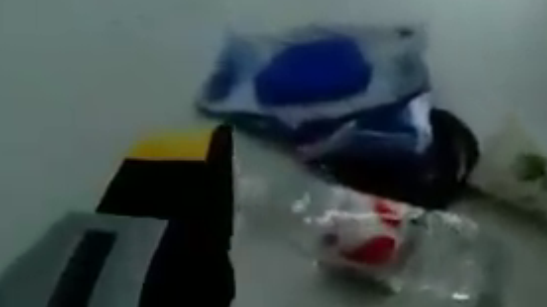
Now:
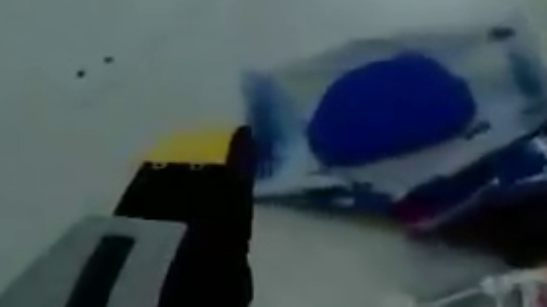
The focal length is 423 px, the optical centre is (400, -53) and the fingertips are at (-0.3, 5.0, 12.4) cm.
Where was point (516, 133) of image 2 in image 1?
[385, 100]
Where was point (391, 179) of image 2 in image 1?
[293, 115]
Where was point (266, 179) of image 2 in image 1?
[219, 104]
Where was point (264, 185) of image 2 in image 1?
[216, 106]
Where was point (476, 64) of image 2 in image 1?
[382, 51]
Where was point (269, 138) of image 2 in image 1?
[230, 78]
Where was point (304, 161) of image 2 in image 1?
[247, 98]
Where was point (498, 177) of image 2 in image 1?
[354, 122]
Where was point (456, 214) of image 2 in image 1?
[327, 144]
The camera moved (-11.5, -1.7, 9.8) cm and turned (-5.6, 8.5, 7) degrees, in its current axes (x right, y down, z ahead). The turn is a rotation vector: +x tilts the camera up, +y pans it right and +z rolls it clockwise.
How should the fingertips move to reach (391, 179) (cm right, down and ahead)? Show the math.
Match in image 1: (293, 115)
Lens distortion: large, but it mostly cancels out here
With the camera's turn undone = (293, 115) rotated by (5.6, -8.5, -7) degrees = (248, 91)
Shift in x = 248 - 391 = -143 px
Pixels from centre = 248 - 400 = -152 px
Depth = (focal length * move right - pixels from centre * move ahead) / shift = (423 * (-11.5) - (-152) * 9.8) / (-143) = (-4864.5 - (-1489.6)) / (-143) = -3374.9 / (-143) = 23.6 cm
Right of the camera ~ -0.6 cm
Down from the camera ~ 14.5 cm
From the fingertips = (right, down, depth) - fingertips = (-0.6, 14.5, 23.6) - (-0.3, 5.0, 12.4) = (-0.3, 9.5, 11.2) cm
Would the fingertips close on that exact spot? no
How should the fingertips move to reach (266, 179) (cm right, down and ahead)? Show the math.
Match in image 1: (219, 104)
Lens distortion: too large to triangulate
Depth ~ 23.5 cm
Right of the camera ~ -8.7 cm
Down from the camera ~ 15.1 cm
From the fingertips = (right, down, depth) - fingertips = (-8.7, 15.1, 23.5) - (-0.3, 5.0, 12.4) = (-8.4, 10.1, 11.1) cm
Would the fingertips close on that exact spot? no
